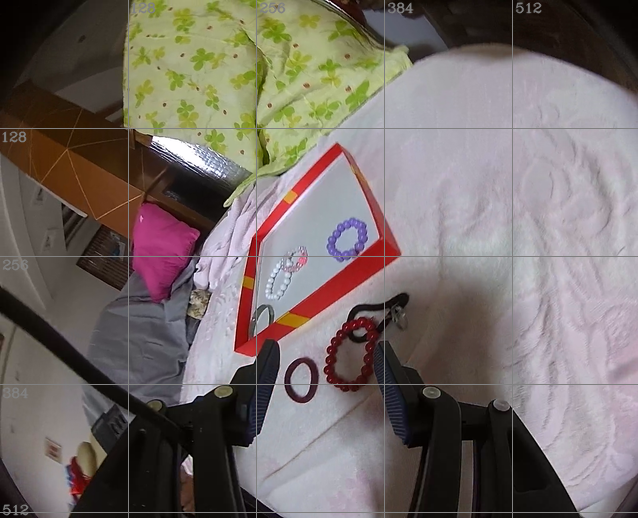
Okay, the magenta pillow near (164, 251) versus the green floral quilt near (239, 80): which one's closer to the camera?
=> the green floral quilt
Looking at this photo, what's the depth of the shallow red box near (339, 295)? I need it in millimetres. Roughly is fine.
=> 241 mm
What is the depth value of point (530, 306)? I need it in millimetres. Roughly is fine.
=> 108 mm
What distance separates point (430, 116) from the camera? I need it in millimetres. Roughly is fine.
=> 259 mm
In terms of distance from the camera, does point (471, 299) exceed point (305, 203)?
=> no
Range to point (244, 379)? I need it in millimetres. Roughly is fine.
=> 89 mm
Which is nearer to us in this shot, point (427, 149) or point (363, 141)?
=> point (427, 149)
